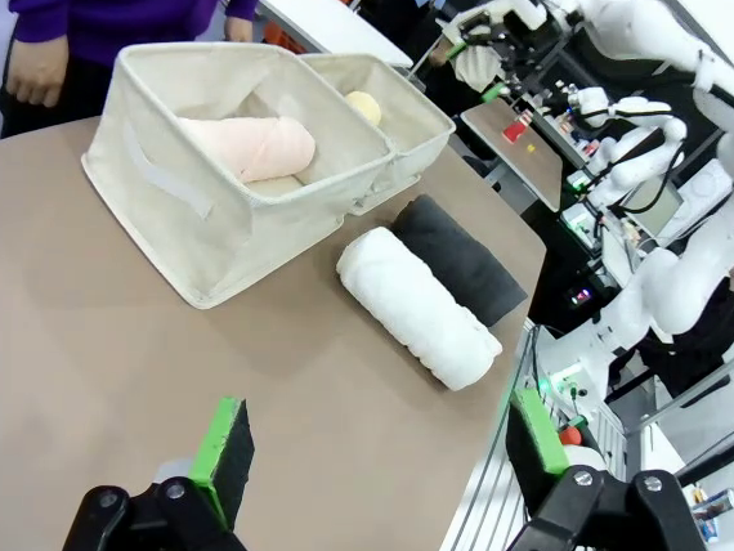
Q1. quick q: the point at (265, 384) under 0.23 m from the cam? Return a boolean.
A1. False

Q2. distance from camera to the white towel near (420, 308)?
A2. 0.505 m.

